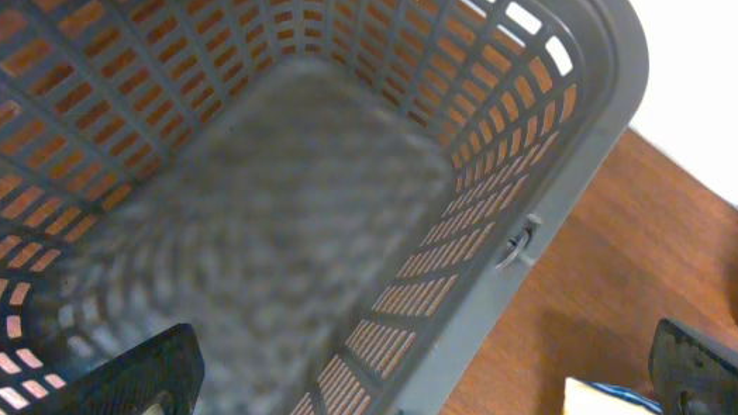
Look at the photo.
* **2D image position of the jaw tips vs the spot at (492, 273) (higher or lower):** Lower.
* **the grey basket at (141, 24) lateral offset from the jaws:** 19.6cm to the left.
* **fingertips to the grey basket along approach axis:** 25.3cm.
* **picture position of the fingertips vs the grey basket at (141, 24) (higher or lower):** Lower.
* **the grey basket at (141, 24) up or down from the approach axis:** Up.
